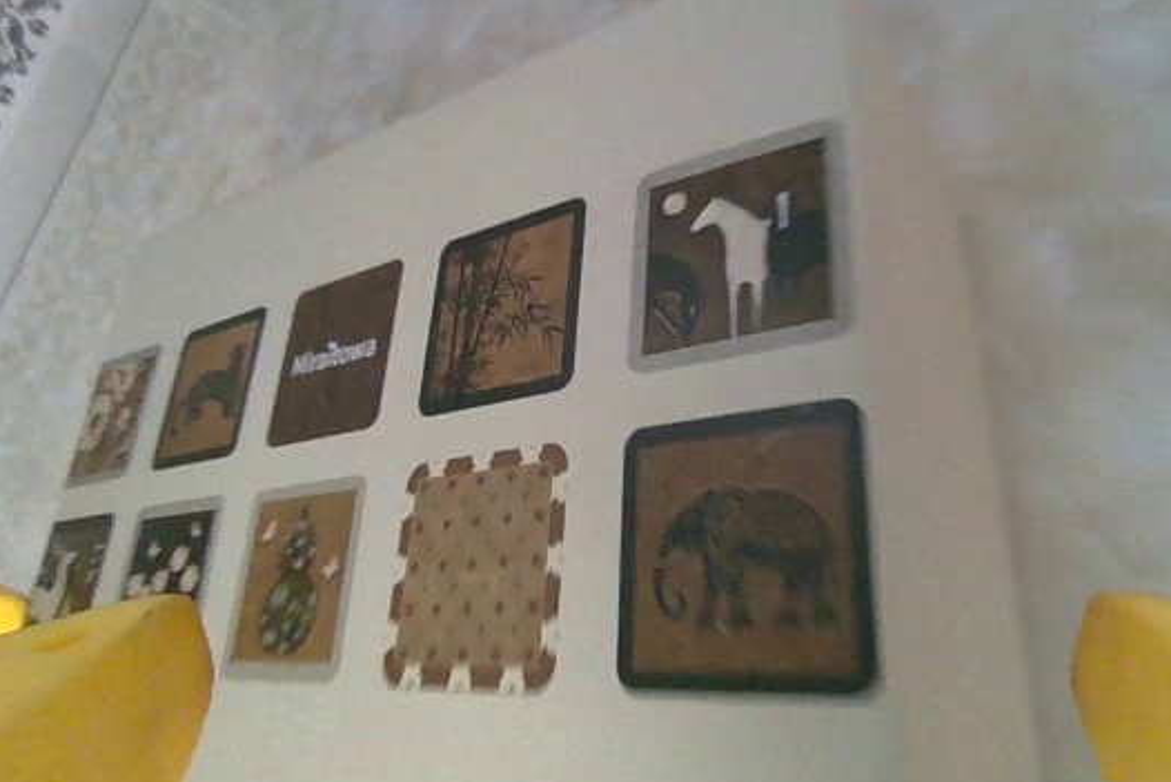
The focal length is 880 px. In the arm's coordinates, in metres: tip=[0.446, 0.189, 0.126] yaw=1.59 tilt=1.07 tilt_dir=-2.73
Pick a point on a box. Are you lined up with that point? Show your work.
Box: pixel (593, 747)
Where the gripper would land, going straight down: (771, 665)
Gap right in the picture ≈ -0.030 m
Gap up in the picture ≈ -0.009 m
Picture right, in the arm's axes = (cos(yaw), sin(yaw)) = (cos(1.59), sin(1.59)) = (-0.019, 1.000)
Picture up, in the arm's axes = (-sin(yaw), cos(yaw)) = (-1.000, -0.019)
Move = gap right × picture right + gap up × picture up = -0.030 × (-0.019, 1.000) + (-0.009) × (-1.000, -0.019) = (0.010, -0.030) m
New position = tip + move = (0.446, 0.189) + (0.010, -0.030) = (0.456, 0.159) m
Length of the move = √(0.010² + (-0.030)²) = 0.032 m
Lined up (within 0.02 m)? 0.032 ≥ 0.02, so no
